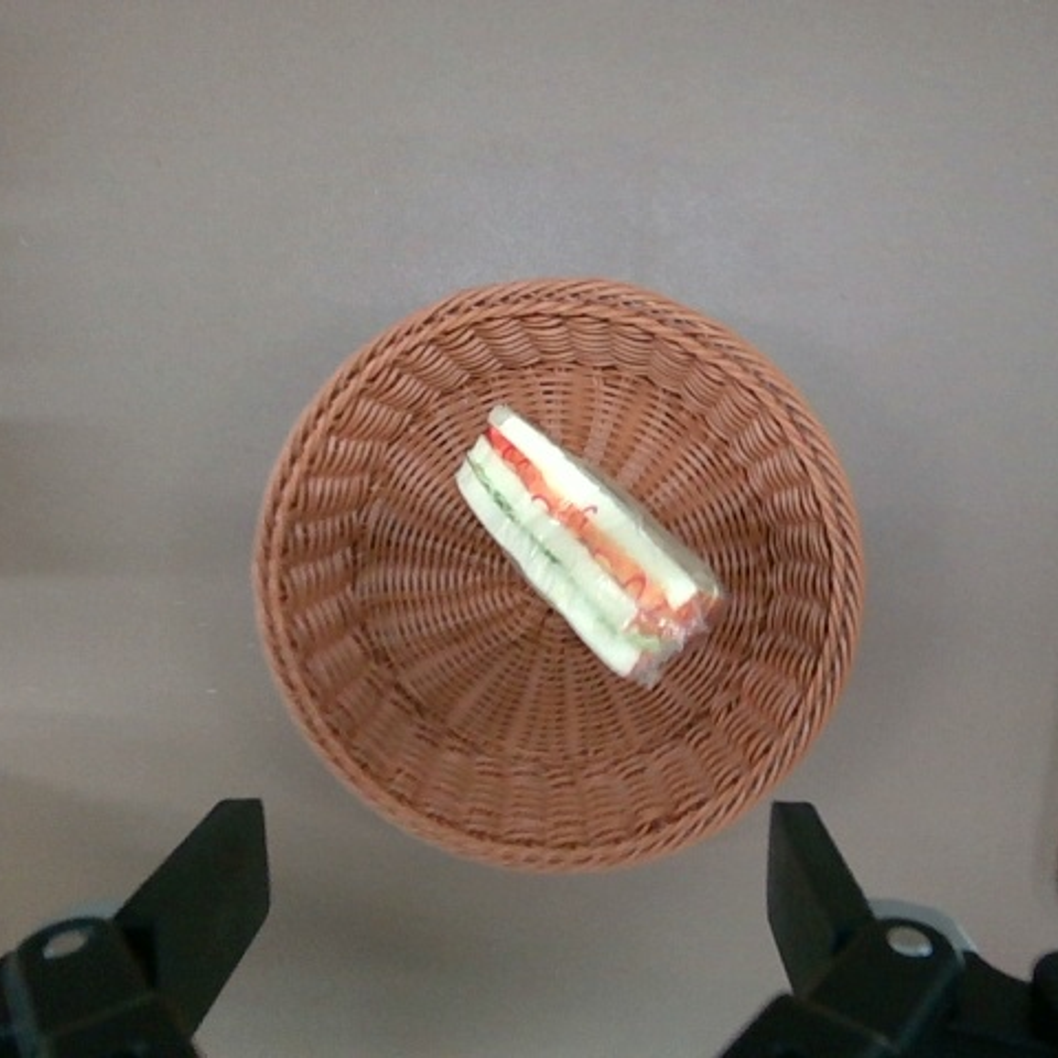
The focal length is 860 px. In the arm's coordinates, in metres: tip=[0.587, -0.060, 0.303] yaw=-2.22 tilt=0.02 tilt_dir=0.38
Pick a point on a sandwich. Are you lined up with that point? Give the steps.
Sandwich: at (587, 545)
Spot straight below the gripper: (565, 594)
Error right in the image ≈ 0.009 m
Error up in the image ≈ 0.019 m
Image right, in the arm's axes = (cos(yaw), sin(yaw)) = (cos(-2.22), sin(-2.22)) = (-0.605, -0.797)
Image up, in the arm's axes = (-sin(yaw), cos(yaw)) = (0.797, -0.605)
Move = error right × image right + error up × image up = 0.009 × (-0.605, -0.797) + 0.019 × (0.797, -0.605) = (0.010, -0.019) m
Target = tip + move = (0.587, -0.060) + (0.010, -0.019) = (0.597, -0.079) m
Distance to move = √(0.010² + (-0.019)²) = 0.021 m
Lined up (within 0.02 m)? 0.021 ≥ 0.02, so no
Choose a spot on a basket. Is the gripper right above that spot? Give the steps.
Basket: at (362, 662)
Spot straight below the gripper: (565, 594)
Error right in the image ≈ -0.113 m
Error up in the image ≈ -0.056 m
Image right, in the arm's axes = (cos(yaw), sin(yaw)) = (cos(-2.22), sin(-2.22)) = (-0.605, -0.797)
Image up, in the arm's axes = (-sin(yaw), cos(yaw)) = (0.797, -0.605)
Move = error right × image right + error up × image up = -0.113 × (-0.605, -0.797) + (-0.056) × (0.797, -0.605) = (0.024, 0.124) m
Target = tip + move = (0.587, -0.060) + (0.024, 0.124) = (0.611, 0.064) m
Distance to move = √(0.024² + 0.124²) = 0.126 m
Lined up (within 0.02 m)? 0.126 ≥ 0.02, so no
